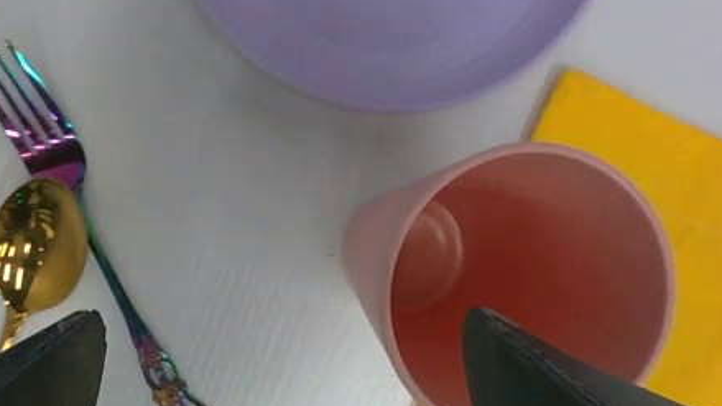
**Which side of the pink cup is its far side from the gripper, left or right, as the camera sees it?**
right

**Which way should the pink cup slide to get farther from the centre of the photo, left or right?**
right

